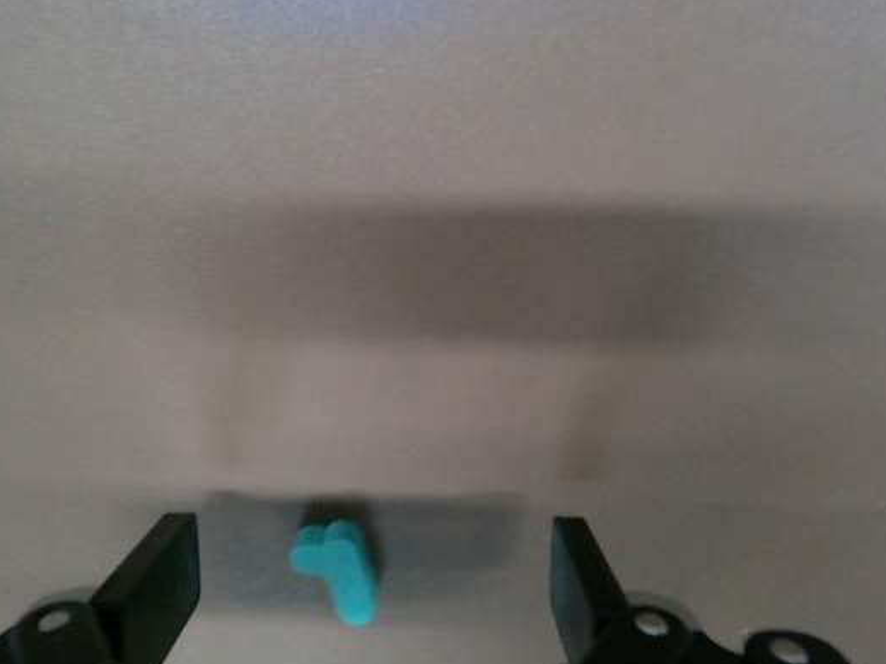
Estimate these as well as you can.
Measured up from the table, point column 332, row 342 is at 0 centimeters.
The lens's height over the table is 14 centimeters.
